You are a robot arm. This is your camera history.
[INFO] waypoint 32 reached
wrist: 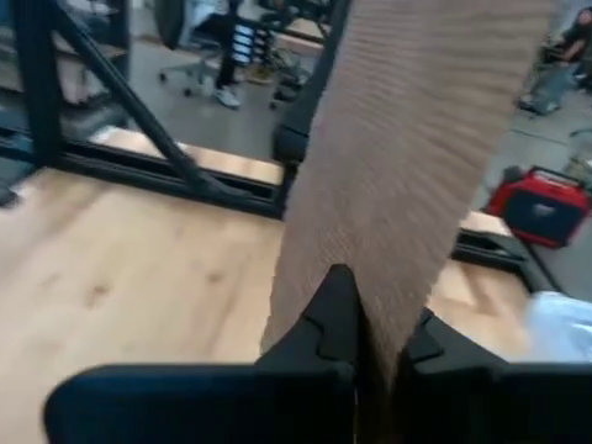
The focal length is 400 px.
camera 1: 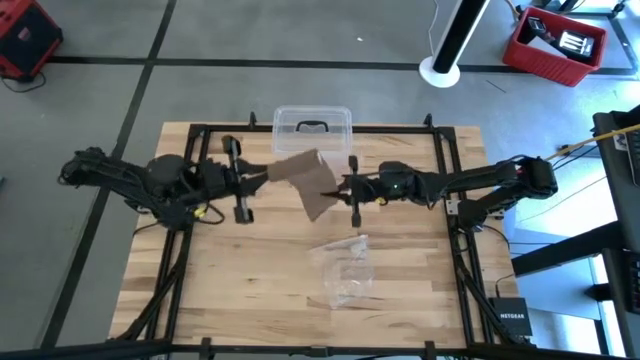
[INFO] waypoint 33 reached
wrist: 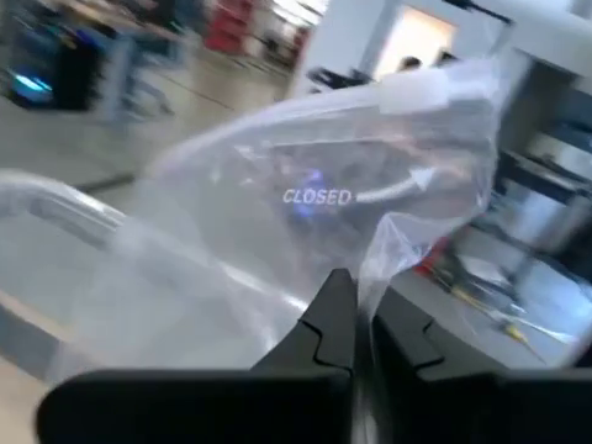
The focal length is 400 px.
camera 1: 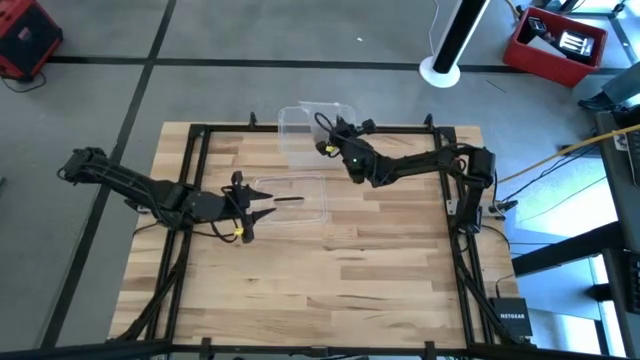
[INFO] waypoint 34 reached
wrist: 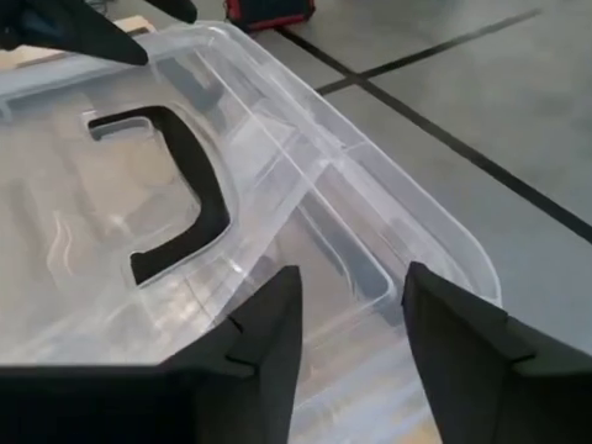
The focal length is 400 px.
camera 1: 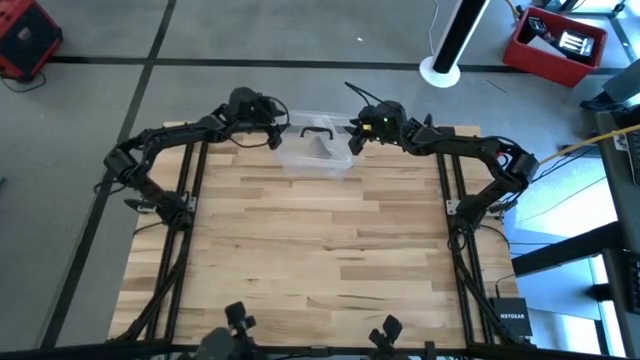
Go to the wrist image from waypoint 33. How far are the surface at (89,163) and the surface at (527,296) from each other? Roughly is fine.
I get 3359 mm.

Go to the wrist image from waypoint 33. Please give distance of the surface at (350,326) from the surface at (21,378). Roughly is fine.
Roughly 310 mm in a straight line.

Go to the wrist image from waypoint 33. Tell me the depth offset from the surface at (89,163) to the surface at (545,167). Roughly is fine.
About 514 mm further away.

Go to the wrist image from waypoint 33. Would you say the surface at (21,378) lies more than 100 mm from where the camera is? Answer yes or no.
yes

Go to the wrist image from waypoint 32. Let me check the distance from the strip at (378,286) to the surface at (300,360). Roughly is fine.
30 mm or so.

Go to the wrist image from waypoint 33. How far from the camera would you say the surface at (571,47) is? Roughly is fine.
3600 mm.

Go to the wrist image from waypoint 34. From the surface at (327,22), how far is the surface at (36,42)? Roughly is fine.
The distance is about 2279 mm.

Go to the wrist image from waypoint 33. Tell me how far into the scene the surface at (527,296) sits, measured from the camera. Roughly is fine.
Somewhere near 3216 mm.

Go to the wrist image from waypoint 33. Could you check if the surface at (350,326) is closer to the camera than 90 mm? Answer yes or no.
yes

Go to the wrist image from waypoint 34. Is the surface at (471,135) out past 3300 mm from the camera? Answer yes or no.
no

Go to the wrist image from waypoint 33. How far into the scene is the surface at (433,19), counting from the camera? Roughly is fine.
Estimated at 3538 mm.

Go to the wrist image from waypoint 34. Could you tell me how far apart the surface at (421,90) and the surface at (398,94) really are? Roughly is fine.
About 110 mm.

